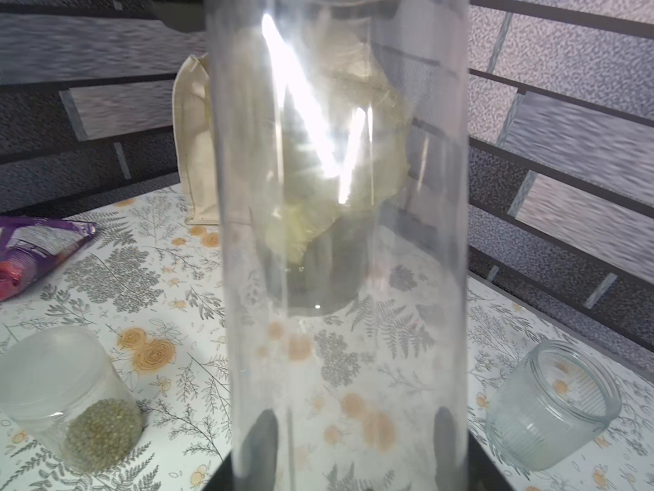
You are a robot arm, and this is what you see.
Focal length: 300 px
Prompt: What's the range from the camera to pixel 164,323?
Response: around 43.7 cm

Prompt: Find the depth of pixel 357,307.
Response: around 6.0 cm

Prompt: What's the distance from my viewpoint to pixel 624,211?
Response: around 40.6 cm

Prompt: camera to pixel 135,345 distance pls
Response: around 40.9 cm

Prompt: Looking at this photo, what's the depth of pixel 529,287?
Response: around 53.7 cm

Prompt: How far does the camera sit from pixel 134,144?
Response: around 65.0 cm

Prompt: Estimate how far pixel 357,307 lies from pixel 134,144 in the physical scene.
Response: around 73.3 cm

